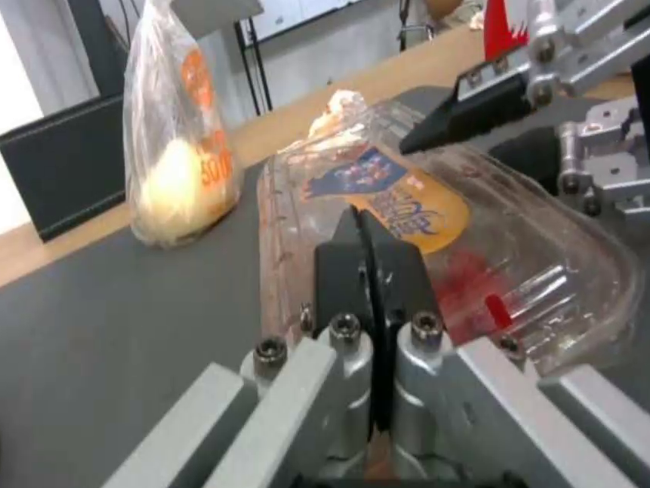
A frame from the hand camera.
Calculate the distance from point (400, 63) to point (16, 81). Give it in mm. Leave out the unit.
574

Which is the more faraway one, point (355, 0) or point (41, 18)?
point (355, 0)

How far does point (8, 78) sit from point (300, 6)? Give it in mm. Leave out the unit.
2453

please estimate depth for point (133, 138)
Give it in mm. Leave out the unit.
272

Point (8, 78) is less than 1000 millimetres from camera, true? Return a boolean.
True

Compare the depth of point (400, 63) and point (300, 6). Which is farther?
point (300, 6)

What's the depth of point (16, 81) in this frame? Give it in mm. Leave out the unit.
512

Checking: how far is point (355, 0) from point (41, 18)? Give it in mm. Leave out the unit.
2570

